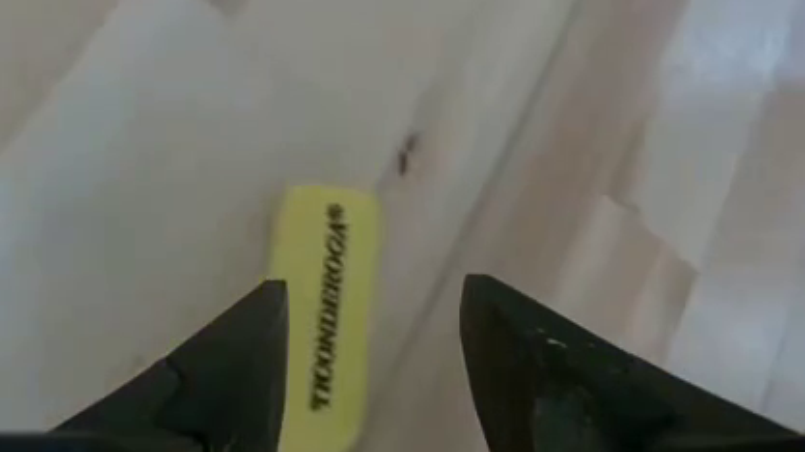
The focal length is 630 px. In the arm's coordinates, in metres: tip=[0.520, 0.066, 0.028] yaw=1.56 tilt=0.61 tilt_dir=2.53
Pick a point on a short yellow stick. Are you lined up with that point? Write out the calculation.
Short yellow stick: at (321, 321)
Where the gripper would land if lowered vertically: (322, 301)
Offset right in the picture: about 0.000 m
Offset up in the picture: about -0.005 m
Picture right, in the arm's axes = (cos(yaw), sin(yaw)) = (cos(1.56), sin(1.56)) = (0.011, 1.000)
Picture up, in the arm's axes = (-sin(yaw), cos(yaw)) = (-1.000, 0.011)
Move = offset right * picture right + offset up * picture up = 0.000 * (0.011, 1.000) + (-0.005) * (-1.000, 0.011) = (0.005, 0.000) m
Goal = tip + move = (0.520, 0.066) + (0.005, 0.000) = (0.525, 0.066) m
Distance to move = sqrt(0.005^2 + 0.000^2) = 0.005 m
Lined up (within 0.02 m)? 0.005 < 0.02, so yes
